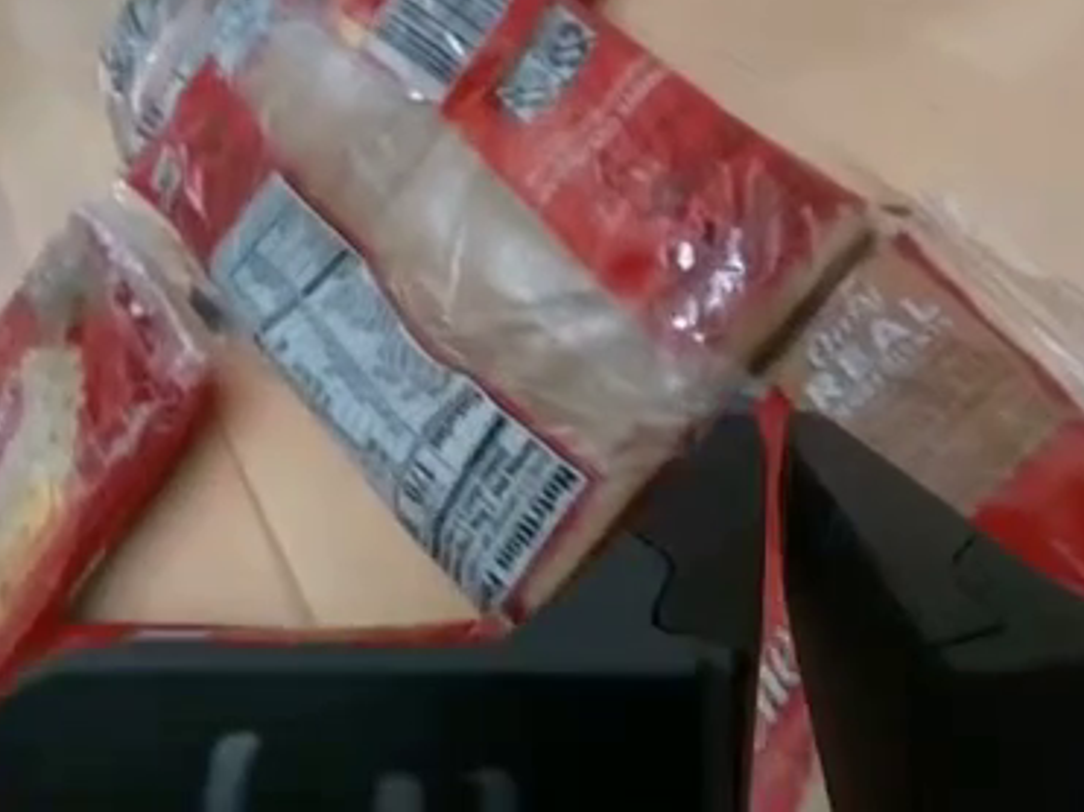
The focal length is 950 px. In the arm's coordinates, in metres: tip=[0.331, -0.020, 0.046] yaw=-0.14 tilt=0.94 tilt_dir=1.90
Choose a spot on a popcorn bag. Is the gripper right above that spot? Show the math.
Popcorn bag: at (33, 465)
Going straight down, the gripper lands at: (923, 533)
Offset right in the picture ≈ -0.239 m
Offset up in the picture ≈ 0.037 m
Picture right, in the arm's axes = (cos(yaw), sin(yaw)) = (cos(-0.14), sin(-0.14)) = (0.990, -0.140)
Picture up, in the arm's axes = (-sin(yaw), cos(yaw)) = (0.140, 0.990)
Move = offset right × picture right + offset up × picture up = -0.239 × (0.990, -0.140) + 0.037 × (0.140, 0.990) = (-0.231, 0.070) m
Goal = tip + move = (0.331, -0.020) + (-0.231, 0.070) = (0.100, 0.050) m
Distance to move = √((-0.231)² + 0.070²) = 0.241 m
Lined up (within 0.02 m)? 0.241 ≥ 0.02, so no
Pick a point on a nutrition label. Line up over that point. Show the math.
Nutrition label: at (480, 489)
Going straight down, the gripper lands at: (923, 533)
Offset right in the picture ≈ -0.068 m
Offset up in the picture ≈ 0.010 m
Picture right, in the arm's axes = (cos(yaw), sin(yaw)) = (cos(-0.14), sin(-0.14)) = (0.990, -0.140)
Picture up, in the arm's axes = (-sin(yaw), cos(yaw)) = (0.140, 0.990)
Move = offset right × picture right + offset up × picture up = -0.068 × (0.990, -0.140) + 0.010 × (0.140, 0.990) = (-0.066, 0.019) m
Goal = tip + move = (0.331, -0.020) + (-0.066, 0.019) = (0.265, -0.001) m
Distance to move = √((-0.066)² + 0.019²) = 0.069 m
Lined up to begin with (within 0.02 m)? 0.069 ≥ 0.02, so no
